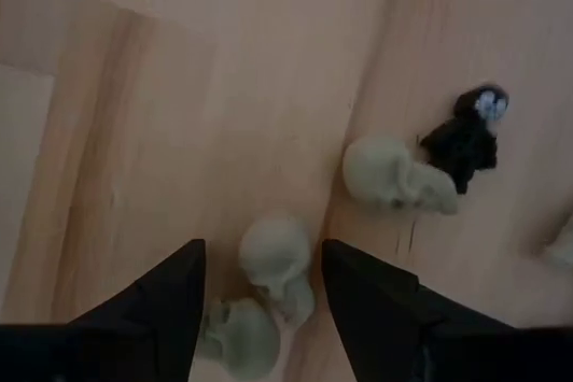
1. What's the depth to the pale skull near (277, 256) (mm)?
Roughly 100 millimeters from the viewpoint.
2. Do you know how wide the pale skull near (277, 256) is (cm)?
Roughly 1.9 centimeters.
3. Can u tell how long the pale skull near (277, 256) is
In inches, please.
About 1.2 inches, I think.
